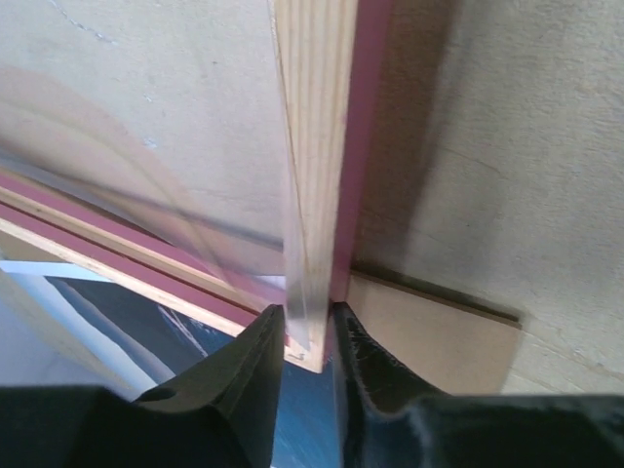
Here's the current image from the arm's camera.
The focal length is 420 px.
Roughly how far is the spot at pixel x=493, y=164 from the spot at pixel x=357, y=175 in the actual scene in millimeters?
37 millimetres
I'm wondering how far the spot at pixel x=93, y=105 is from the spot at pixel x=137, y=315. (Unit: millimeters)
184 millimetres
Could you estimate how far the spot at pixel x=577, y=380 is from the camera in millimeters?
141 millimetres
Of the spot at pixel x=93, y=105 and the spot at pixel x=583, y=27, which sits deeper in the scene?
the spot at pixel x=93, y=105
